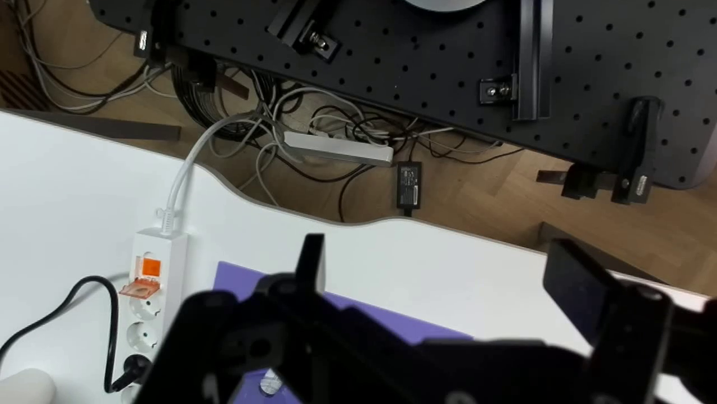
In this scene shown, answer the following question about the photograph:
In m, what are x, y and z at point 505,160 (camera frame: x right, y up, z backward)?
(0.433, 0.132, -1.228)

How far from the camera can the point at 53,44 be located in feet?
4.51

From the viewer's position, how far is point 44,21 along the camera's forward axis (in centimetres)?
136.7

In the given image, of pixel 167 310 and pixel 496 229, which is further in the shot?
pixel 496 229

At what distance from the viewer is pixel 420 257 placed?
485 mm

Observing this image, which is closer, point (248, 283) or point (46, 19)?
point (248, 283)

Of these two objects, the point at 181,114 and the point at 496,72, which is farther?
the point at 181,114

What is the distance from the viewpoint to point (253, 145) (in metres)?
1.27

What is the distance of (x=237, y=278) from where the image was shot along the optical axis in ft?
1.68

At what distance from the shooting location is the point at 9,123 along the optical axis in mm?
515

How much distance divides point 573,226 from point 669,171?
868 mm

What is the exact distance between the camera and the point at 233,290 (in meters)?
0.52

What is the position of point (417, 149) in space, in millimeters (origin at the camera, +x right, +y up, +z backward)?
(170, 165, -1242)

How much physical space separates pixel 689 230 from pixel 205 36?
1.39 meters

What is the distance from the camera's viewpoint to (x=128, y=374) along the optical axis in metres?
0.49

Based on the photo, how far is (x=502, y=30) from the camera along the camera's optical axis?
1.423ft

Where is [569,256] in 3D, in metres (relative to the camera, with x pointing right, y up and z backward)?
(0.072, -0.018, -0.143)

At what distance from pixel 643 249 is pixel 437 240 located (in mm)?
1067

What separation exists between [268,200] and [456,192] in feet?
1.90

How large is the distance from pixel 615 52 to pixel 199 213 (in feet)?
1.64

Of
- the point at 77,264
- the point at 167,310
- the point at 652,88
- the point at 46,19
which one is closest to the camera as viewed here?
the point at 652,88

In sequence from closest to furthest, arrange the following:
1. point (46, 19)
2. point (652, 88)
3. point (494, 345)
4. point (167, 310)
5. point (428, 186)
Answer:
point (494, 345) < point (652, 88) < point (167, 310) < point (428, 186) < point (46, 19)

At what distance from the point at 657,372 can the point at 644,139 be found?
0.41 metres
